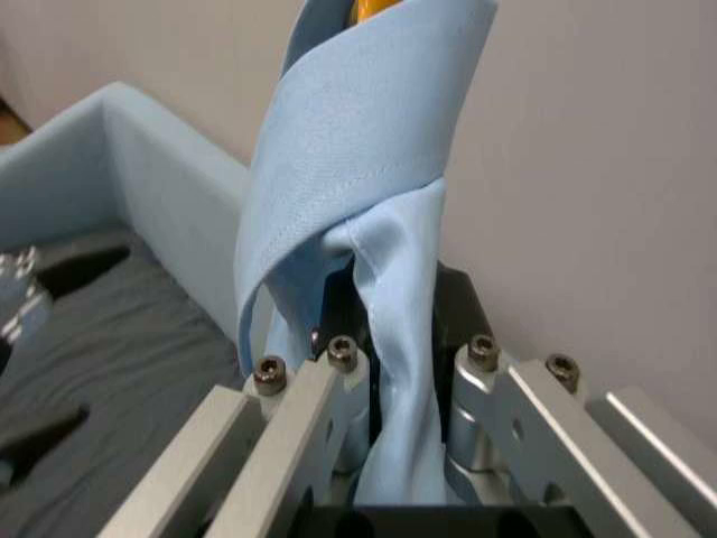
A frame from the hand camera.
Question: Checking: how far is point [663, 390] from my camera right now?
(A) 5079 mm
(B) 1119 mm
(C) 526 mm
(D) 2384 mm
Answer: (C) 526 mm

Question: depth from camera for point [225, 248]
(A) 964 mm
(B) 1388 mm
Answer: (A) 964 mm

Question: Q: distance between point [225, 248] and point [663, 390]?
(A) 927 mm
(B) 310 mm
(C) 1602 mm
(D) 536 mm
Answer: (A) 927 mm

